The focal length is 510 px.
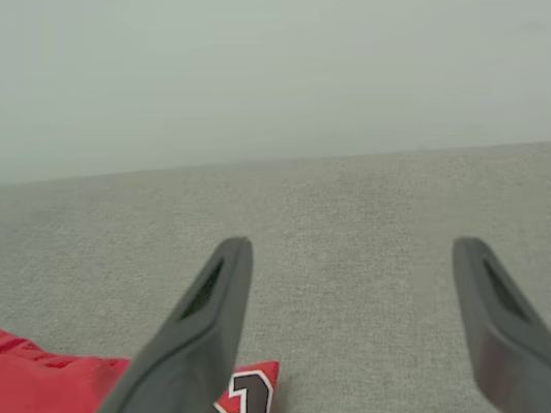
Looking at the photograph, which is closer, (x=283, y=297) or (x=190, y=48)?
(x=283, y=297)

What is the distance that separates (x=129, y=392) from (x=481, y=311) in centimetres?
5.7

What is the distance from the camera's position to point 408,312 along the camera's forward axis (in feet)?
1.029

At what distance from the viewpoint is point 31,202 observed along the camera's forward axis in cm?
58.8

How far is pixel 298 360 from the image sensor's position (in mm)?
302

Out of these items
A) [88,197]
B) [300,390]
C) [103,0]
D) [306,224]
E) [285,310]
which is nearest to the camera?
[300,390]

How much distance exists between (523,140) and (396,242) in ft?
1.290

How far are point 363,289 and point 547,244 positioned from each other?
0.137 meters

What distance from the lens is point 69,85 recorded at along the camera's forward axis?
2.530ft

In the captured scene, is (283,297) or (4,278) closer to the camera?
(283,297)

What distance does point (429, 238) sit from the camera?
0.372 meters

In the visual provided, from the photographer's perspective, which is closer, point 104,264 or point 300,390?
point 300,390

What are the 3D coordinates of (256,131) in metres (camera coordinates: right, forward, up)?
(-0.025, 0.741, 0.106)

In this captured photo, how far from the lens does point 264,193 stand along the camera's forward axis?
48.8 cm

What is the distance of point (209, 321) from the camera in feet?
0.282

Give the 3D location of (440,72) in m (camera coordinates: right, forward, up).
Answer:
(0.212, 0.638, 0.173)

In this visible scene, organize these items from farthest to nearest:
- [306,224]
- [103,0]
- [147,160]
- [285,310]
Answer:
1. [147,160]
2. [103,0]
3. [306,224]
4. [285,310]

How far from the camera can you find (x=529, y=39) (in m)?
0.590

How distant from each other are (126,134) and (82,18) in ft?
0.546

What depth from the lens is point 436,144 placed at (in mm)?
690

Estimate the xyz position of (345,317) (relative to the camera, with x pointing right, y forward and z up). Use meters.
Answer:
(0.045, 0.321, -0.071)

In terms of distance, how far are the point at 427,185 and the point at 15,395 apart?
0.335 m

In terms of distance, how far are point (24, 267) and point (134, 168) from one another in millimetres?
383
